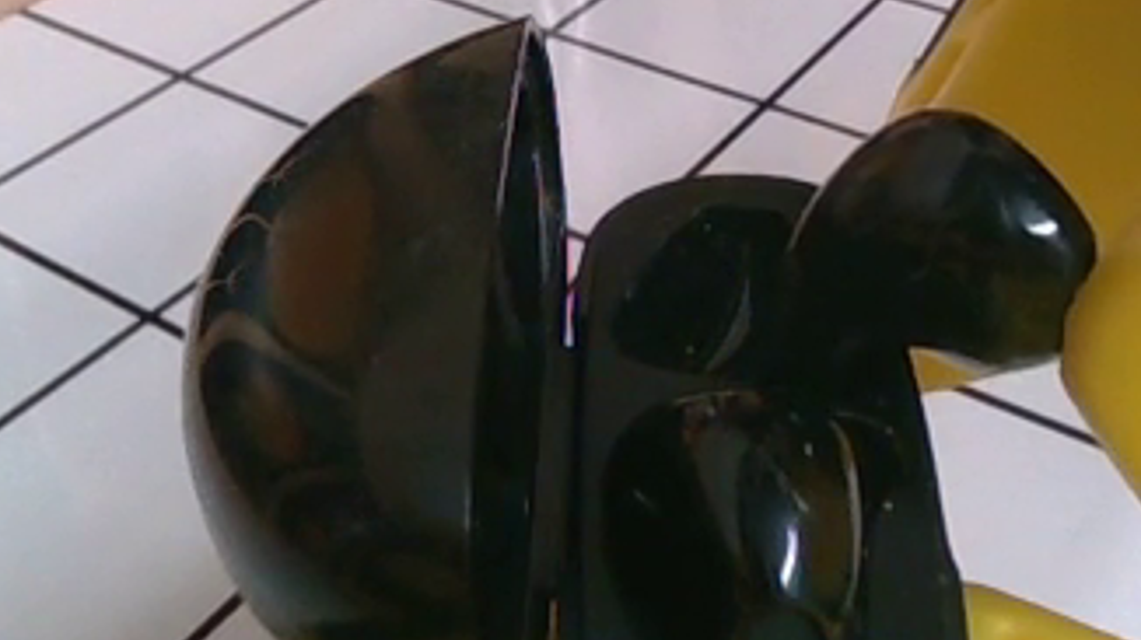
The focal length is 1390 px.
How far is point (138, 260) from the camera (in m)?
0.436
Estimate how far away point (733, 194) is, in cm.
9.4
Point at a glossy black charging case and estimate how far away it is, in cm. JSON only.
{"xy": [453, 449], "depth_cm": 5.9}
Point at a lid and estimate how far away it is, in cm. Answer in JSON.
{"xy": [372, 354], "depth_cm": 6.1}
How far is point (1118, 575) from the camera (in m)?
0.339
